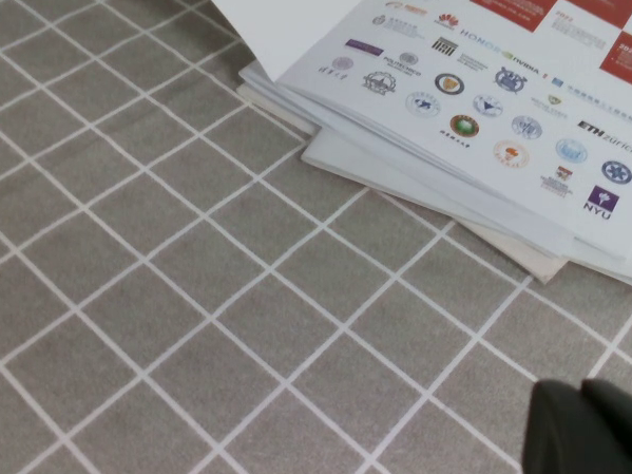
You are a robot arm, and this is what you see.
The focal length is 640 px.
Input: Distance of the spot at pixel x=79, y=405 from the lens?
Output: 8.8 inches
Input: Distance of the spot at pixel x=613, y=74 from the lens?
Output: 12.8 inches
Input: Distance of the spot at pixel x=312, y=329 from the lens?
Output: 9.6 inches
